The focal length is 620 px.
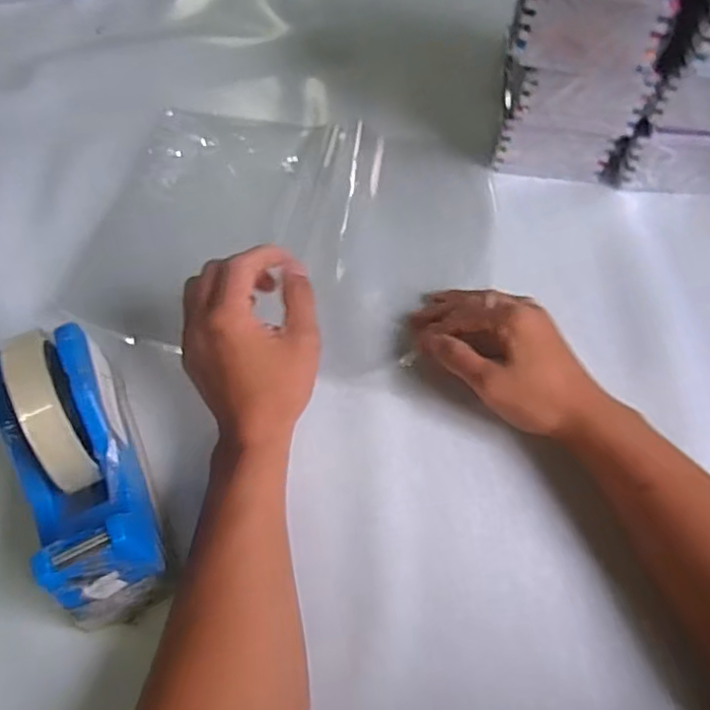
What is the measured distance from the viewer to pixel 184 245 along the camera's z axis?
507 mm

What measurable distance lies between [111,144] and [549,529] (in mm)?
499

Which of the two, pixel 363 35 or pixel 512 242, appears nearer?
pixel 512 242

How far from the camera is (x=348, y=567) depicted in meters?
0.37

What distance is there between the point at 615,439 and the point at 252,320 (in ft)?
0.70

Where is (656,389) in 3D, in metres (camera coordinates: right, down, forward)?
(0.202, 0.021, 0.441)

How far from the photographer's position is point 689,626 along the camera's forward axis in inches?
13.39

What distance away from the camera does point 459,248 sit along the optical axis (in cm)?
49.5

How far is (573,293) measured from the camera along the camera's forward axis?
1.576 feet

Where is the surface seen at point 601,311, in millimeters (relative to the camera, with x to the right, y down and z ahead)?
(179, -34, 474)

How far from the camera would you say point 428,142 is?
1.775 feet

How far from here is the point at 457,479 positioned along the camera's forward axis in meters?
0.40

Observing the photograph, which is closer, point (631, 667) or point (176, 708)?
point (176, 708)

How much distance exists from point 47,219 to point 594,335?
45.0 cm

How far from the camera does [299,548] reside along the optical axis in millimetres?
366

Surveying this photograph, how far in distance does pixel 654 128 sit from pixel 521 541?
12.95 inches

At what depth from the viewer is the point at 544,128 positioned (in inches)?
19.21

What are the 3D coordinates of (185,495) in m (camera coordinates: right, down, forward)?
(-0.106, 0.087, 0.389)

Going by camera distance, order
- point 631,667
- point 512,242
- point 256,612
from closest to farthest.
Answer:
point 256,612
point 631,667
point 512,242

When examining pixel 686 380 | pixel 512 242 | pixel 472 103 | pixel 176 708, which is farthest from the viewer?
pixel 472 103

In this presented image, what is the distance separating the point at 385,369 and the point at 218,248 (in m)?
0.18

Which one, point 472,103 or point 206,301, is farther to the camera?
point 472,103

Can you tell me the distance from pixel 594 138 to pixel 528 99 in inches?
2.65
